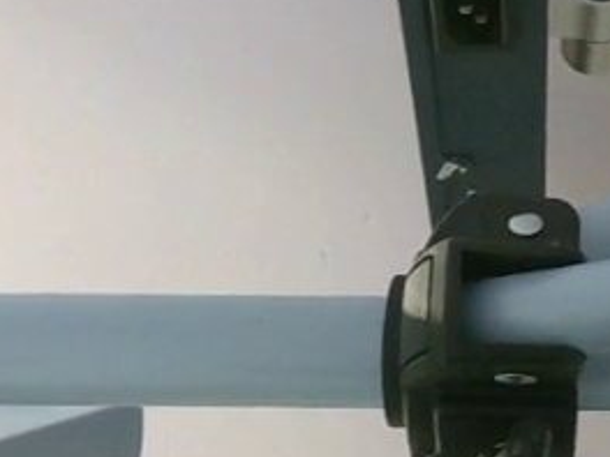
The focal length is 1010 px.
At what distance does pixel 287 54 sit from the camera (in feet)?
2.726

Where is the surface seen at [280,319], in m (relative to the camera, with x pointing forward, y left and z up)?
(0.175, 0.004, -0.016)

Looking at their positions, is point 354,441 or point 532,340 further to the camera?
point 354,441

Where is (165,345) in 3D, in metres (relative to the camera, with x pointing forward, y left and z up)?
(0.178, 0.023, -0.020)

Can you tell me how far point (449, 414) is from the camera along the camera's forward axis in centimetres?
14.2

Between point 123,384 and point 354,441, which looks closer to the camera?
point 123,384

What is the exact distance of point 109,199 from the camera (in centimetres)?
87.9

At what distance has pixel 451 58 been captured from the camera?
1.035ft

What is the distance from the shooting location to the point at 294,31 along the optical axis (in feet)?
2.714

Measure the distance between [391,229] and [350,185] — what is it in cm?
4.8

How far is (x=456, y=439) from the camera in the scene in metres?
0.142

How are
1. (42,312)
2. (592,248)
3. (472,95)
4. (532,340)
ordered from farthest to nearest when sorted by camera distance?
(472,95), (42,312), (592,248), (532,340)

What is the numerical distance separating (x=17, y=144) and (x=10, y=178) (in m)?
0.029

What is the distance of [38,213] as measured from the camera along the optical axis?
0.893m

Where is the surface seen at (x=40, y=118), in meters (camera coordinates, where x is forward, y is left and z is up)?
(0.879, 0.203, 0.084)

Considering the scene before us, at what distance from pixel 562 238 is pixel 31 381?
0.310 ft

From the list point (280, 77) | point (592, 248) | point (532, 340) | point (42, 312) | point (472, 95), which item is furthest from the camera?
point (280, 77)

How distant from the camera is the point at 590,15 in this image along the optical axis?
476 mm

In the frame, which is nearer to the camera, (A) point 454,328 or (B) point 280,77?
(A) point 454,328

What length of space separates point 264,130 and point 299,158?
0.113 ft

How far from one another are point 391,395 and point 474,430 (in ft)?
0.055

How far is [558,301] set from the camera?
0.439 ft
